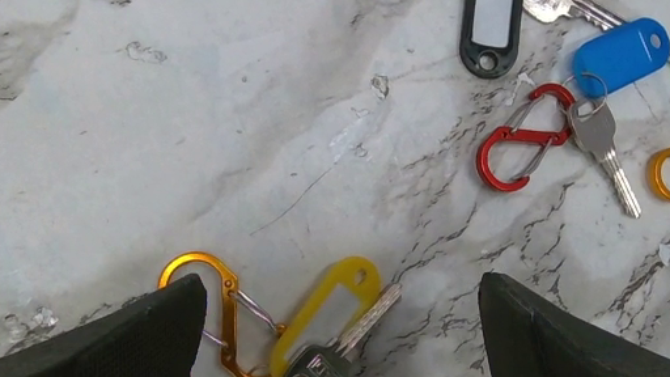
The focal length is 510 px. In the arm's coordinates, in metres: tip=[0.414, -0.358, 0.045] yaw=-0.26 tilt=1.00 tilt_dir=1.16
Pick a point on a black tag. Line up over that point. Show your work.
Black tag: at (491, 18)
Going straight down, the gripper lands at: (328, 284)
Offset right in the picture: about 0.060 m
Offset up in the picture: about 0.098 m
Picture right, in the arm's axes = (cos(yaw), sin(yaw)) = (cos(-0.26), sin(-0.26)) = (0.966, -0.257)
Picture up, in the arm's axes = (-sin(yaw), cos(yaw)) = (0.257, 0.966)
Move = offset right * picture right + offset up * picture up = 0.060 * (0.966, -0.257) + 0.098 * (0.257, 0.966) = (0.083, 0.079) m
New position = tip + move = (0.414, -0.358) + (0.083, 0.079) = (0.497, -0.279) m
Length of the move = sqrt(0.083^2 + 0.079^2) = 0.115 m
Lined up already (within 0.02 m)? 0.115 >= 0.02, so no
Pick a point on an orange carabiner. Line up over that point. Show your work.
Orange carabiner: at (229, 292)
Going straight down, the gripper lands at: (328, 284)
Offset right in the picture: about -0.032 m
Offset up in the picture: about -0.002 m
Picture right, in the arm's axes = (cos(yaw), sin(yaw)) = (cos(-0.26), sin(-0.26)) = (0.966, -0.257)
Picture up, in the arm's axes = (-sin(yaw), cos(yaw)) = (0.257, 0.966)
Move = offset right * picture right + offset up * picture up = -0.032 * (0.966, -0.257) + (-0.002) * (0.257, 0.966) = (-0.031, 0.006) m
New position = tip + move = (0.414, -0.358) + (-0.031, 0.006) = (0.383, -0.352) m
Length of the move = sqrt((-0.031)^2 + 0.006^2) = 0.032 m
Lined up already (within 0.02 m)? 0.032 >= 0.02, so no
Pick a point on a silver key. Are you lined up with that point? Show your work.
Silver key: at (596, 128)
Going straight down, the gripper lands at: (328, 284)
Offset right in the picture: about 0.103 m
Offset up in the picture: about 0.059 m
Picture right, in the arm's axes = (cos(yaw), sin(yaw)) = (cos(-0.26), sin(-0.26)) = (0.966, -0.257)
Picture up, in the arm's axes = (-sin(yaw), cos(yaw)) = (0.257, 0.966)
Move = offset right * picture right + offset up * picture up = 0.103 * (0.966, -0.257) + 0.059 * (0.257, 0.966) = (0.115, 0.031) m
New position = tip + move = (0.414, -0.358) + (0.115, 0.031) = (0.529, -0.327) m
Length of the move = sqrt(0.115^2 + 0.031^2) = 0.119 m
Lined up (within 0.02 m)? 0.119 >= 0.02, so no
